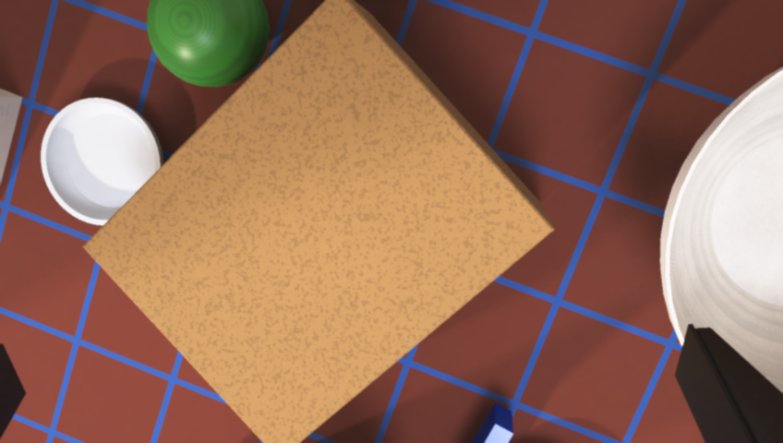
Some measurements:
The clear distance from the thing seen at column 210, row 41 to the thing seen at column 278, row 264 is 14 mm.
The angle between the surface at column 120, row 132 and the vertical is 90 deg.
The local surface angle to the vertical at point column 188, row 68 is 41 deg.
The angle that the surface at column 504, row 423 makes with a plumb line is 1 deg.
